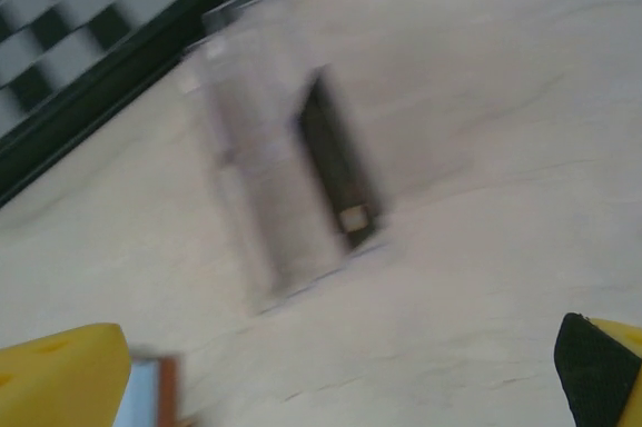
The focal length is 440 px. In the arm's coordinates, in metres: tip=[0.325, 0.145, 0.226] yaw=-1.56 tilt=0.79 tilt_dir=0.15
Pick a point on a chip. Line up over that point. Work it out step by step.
Chip: at (341, 172)
Spot straight below the gripper: (390, 330)
Offset right in the picture ≈ -0.016 m
Offset up in the picture ≈ 0.076 m
Picture right, in the arm's axes = (cos(yaw), sin(yaw)) = (cos(-1.56), sin(-1.56)) = (0.011, -1.000)
Picture up, in the arm's axes = (-sin(yaw), cos(yaw)) = (1.000, 0.011)
Move = offset right × picture right + offset up × picture up = -0.016 × (0.011, -1.000) + 0.076 × (1.000, 0.011) = (0.076, 0.017) m
Target = tip + move = (0.325, 0.145) + (0.076, 0.017) = (0.401, 0.162) m
Length of the move = √(0.076² + 0.017²) = 0.078 m
Lined up before moving (within 0.02 m)? 0.078 ≥ 0.02, so no
